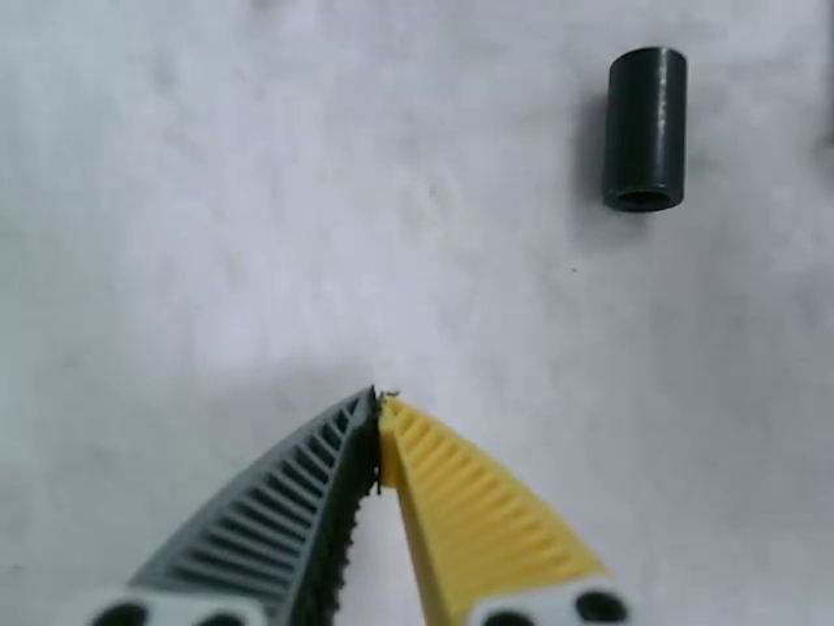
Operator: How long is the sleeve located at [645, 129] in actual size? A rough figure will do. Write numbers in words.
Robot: four centimetres
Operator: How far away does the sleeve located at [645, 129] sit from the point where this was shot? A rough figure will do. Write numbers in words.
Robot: thirteen centimetres
